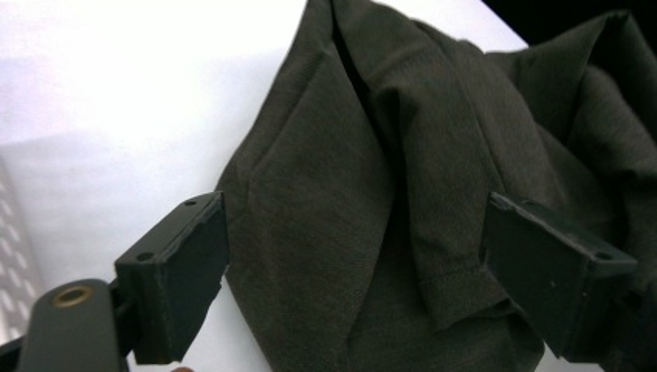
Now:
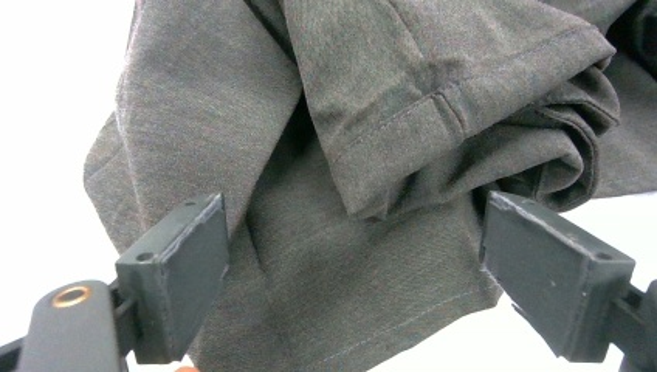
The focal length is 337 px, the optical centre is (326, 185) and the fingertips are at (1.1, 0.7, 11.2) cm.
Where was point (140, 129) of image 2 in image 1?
[286, 225]
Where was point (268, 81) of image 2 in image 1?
[374, 183]
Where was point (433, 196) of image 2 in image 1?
[491, 311]
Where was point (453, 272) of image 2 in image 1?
[491, 366]
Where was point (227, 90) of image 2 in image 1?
[346, 191]
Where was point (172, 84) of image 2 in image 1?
[310, 185]
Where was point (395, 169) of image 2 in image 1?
[477, 305]
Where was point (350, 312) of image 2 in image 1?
out of view
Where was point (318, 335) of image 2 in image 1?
out of view
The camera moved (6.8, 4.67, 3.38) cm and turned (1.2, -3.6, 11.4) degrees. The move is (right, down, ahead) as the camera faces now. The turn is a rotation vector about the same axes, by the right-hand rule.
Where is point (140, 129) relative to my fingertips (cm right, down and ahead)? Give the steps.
In image 1: (286, 225)
Lens distortion: small
Without the rotation = (286, 225) rotated by (-1.2, 3.6, -11.4) degrees = (316, 237)
Disparity in x = 316 - 140 = 176 px
Pixels from centre = 316 - 326 = -10 px
Depth = (focal length * move right - pixels from centre * move ahead) / disparity = (337 * 6.8 - (-10) * 3.38) / 176 = (2291.6 - (-33.8)) / 176 = 2325.4 / 176 = 13.2 cm
Right of the camera = (x - centre x) * depth / focal length = (140 - 326) * 13.2 / 337 = -7.3 cm
Down from the camera = (y - centre y) * depth / focal length = (129 - 185) * 13.2 / 337 = -2.2 cm
From the fingertips = (right, down, depth) - fingertips = (-7.3, -2.2, 13.2) - (1.1, 0.7, 11.2) = (-8.4, -2.9, 2.0) cm
If I closed now, would that point be between the fingertips? no
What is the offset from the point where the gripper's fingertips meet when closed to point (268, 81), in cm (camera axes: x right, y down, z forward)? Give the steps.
In image 1: (374, 183)
Lens distortion: small
Without the rotation = (374, 183) rotated by (-1.2, 3.6, -11.4) degrees = (395, 178)
Disparity in x = 395 - 268 = 127 px
Pixels from centre = 395 - 326 = 69 px
Depth = (focal length * move right - pixels from centre * move ahead) / disparity = (337 * 6.8 - 69 * 3.38) / 127 = (2291.6 - 233.22) / 127 = 2058.38 / 127 = 16.2 cm
Right of the camera = (x - centre x) * depth / focal length = (268 - 326) * 16.2 / 337 = -2.8 cm
Down from the camera = (y - centre y) * depth / focal length = (81 - 185) * 16.2 / 337 = -5.0 cm
From the fingertips = (right, down, depth) - fingertips = (-2.8, -5.0, 16.2) - (1.1, 0.7, 11.2) = (-3.9, -5.7, 5.0) cm
If I closed now, would that point be between the fingertips? no
